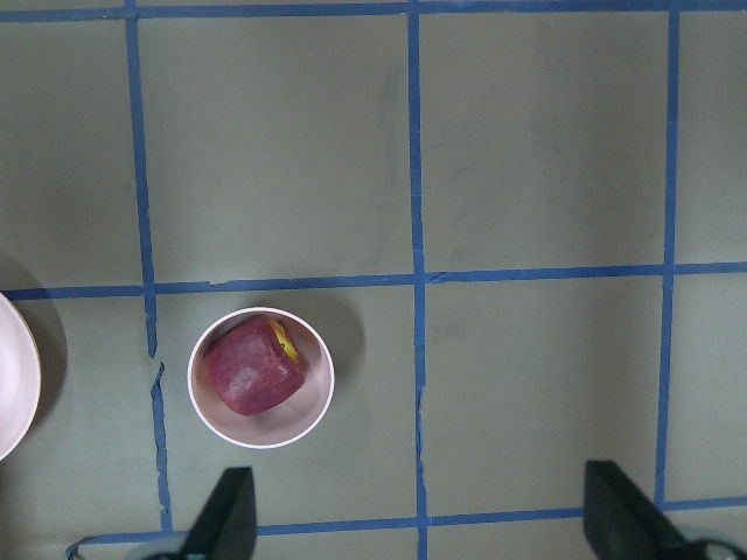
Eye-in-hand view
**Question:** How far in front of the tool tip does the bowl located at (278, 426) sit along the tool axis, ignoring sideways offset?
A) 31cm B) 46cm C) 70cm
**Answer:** A)

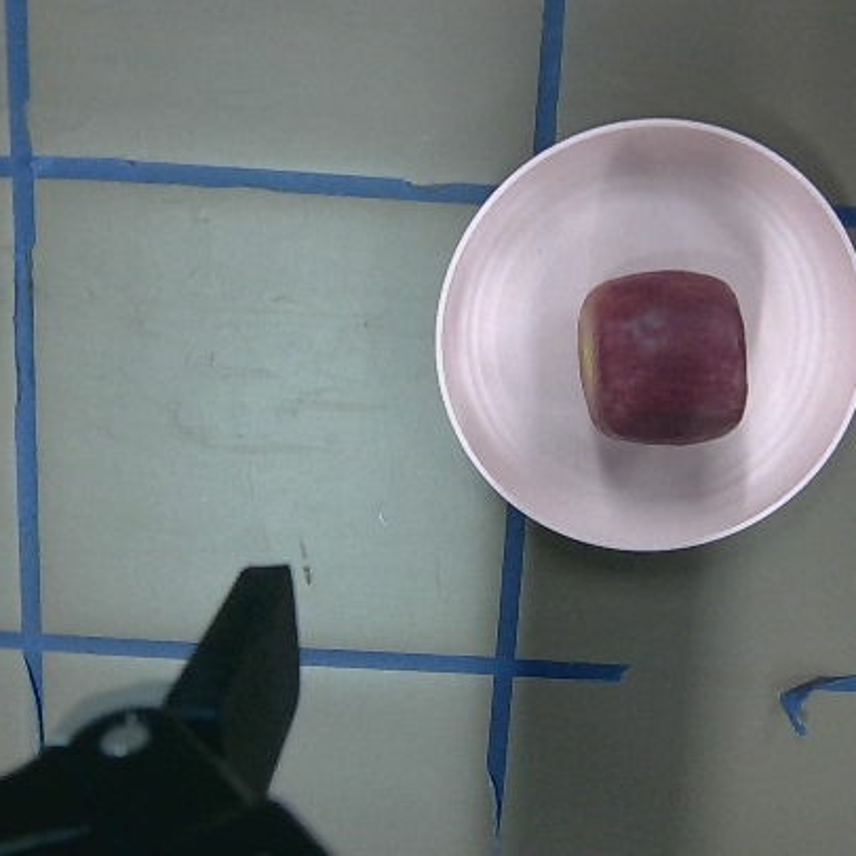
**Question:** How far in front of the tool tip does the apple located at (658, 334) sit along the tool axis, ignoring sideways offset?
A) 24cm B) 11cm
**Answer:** A)

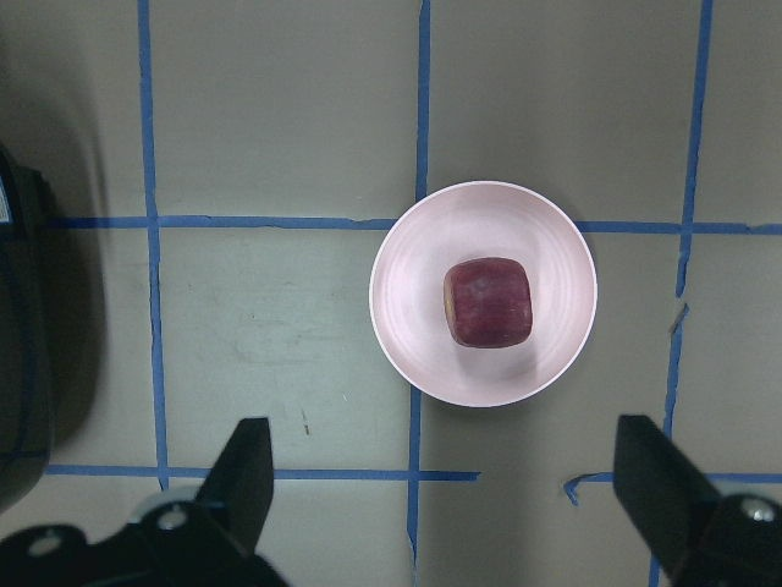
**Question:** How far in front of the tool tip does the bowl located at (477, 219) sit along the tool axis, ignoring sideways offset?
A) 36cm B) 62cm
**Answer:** A)

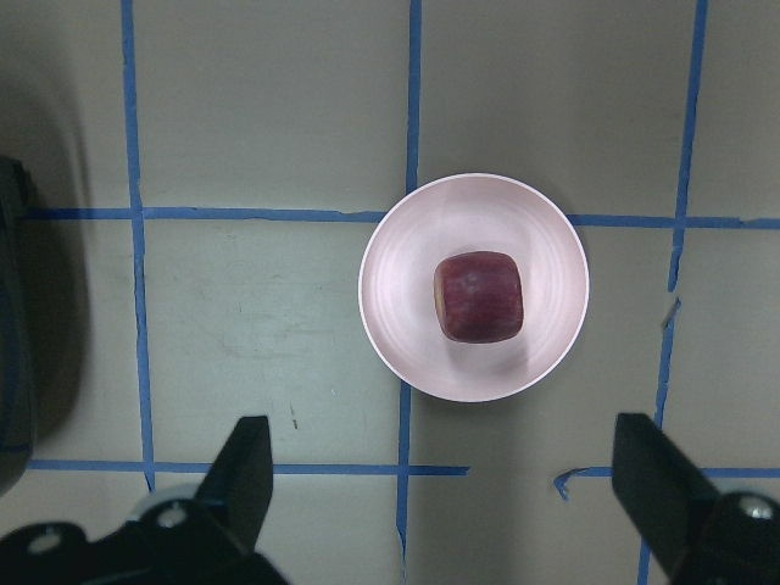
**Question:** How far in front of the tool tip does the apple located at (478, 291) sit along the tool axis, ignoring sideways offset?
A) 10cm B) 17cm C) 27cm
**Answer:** C)

